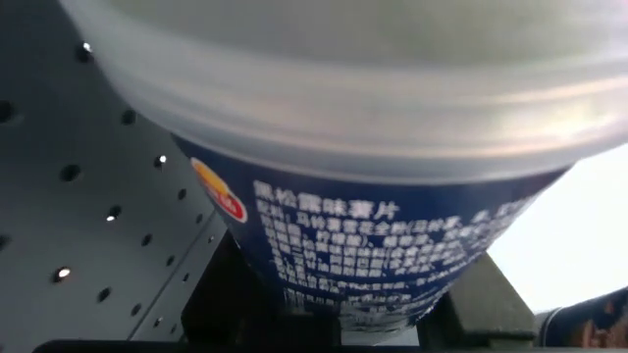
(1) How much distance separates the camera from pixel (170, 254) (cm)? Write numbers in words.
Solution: fifteen centimetres
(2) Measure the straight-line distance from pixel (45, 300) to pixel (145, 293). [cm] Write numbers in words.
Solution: five centimetres
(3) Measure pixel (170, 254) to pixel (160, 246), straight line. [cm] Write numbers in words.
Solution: one centimetre
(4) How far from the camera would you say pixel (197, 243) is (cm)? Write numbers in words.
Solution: seventeen centimetres
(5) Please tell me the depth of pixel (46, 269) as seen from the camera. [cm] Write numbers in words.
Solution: nine centimetres
